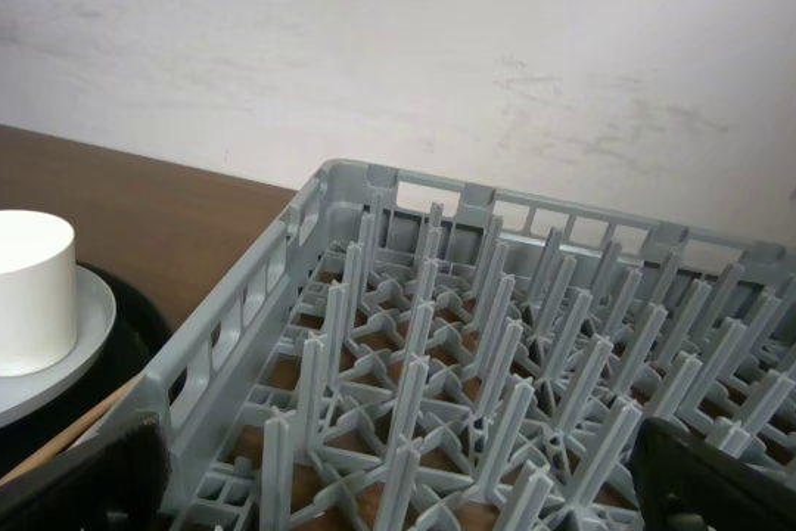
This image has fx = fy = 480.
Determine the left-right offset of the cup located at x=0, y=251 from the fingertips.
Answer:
25.2 cm left
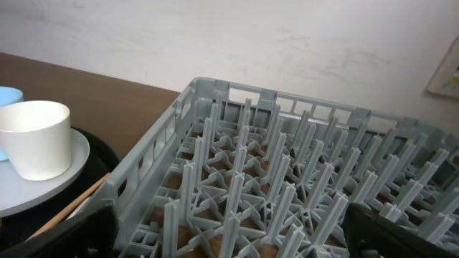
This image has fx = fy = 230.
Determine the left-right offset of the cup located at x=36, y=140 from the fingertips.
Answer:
21.1 cm left
